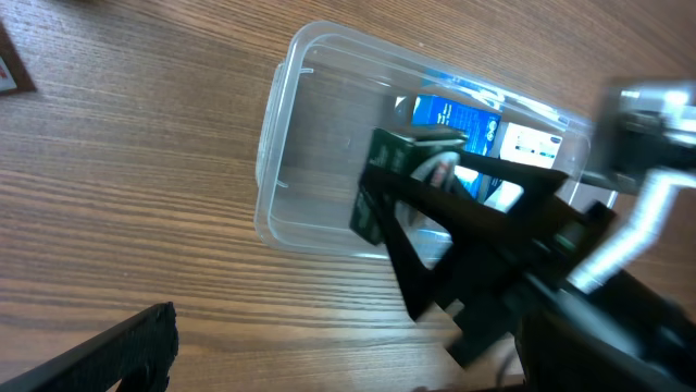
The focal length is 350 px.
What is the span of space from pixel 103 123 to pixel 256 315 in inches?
7.96

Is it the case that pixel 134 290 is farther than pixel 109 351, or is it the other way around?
pixel 134 290

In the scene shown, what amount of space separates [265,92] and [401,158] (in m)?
0.149

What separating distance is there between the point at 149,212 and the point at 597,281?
0.937 ft

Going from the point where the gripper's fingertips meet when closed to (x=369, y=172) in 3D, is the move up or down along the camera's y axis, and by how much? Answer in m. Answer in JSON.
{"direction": "up", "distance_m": 0.046}

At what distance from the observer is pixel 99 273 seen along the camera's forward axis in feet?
0.889

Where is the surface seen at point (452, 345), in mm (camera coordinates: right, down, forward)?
(45, 65, 152)

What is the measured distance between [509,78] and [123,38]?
337 millimetres

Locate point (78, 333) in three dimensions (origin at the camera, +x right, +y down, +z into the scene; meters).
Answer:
(-0.216, 0.109, 0.279)

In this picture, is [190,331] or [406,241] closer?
[406,241]

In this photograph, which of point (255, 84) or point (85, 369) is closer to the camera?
point (85, 369)

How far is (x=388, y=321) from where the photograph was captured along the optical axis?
39.2 cm

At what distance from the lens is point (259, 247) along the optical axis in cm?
31.2

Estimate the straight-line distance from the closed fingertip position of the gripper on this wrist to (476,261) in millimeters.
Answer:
65

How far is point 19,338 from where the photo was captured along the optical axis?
264 mm

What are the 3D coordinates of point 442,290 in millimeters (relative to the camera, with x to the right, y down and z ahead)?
(39, 39, 148)

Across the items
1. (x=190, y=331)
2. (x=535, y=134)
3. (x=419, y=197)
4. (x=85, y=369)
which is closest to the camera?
(x=85, y=369)

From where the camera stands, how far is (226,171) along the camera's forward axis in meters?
0.283

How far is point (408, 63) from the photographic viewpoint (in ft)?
1.024

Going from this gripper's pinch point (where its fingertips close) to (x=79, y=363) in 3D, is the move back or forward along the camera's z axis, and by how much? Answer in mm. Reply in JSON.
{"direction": "back", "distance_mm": 32}

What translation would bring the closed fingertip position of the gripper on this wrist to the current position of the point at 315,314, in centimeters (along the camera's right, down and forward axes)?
(-3.2, 8.4, 25.9)

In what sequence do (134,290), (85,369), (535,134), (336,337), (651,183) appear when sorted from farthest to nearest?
(336,337), (535,134), (134,290), (651,183), (85,369)

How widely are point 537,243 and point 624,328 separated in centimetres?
4.4

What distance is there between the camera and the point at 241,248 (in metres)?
0.307

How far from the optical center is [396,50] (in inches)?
11.92

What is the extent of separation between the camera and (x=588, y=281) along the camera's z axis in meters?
0.136

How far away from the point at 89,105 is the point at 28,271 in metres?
0.131
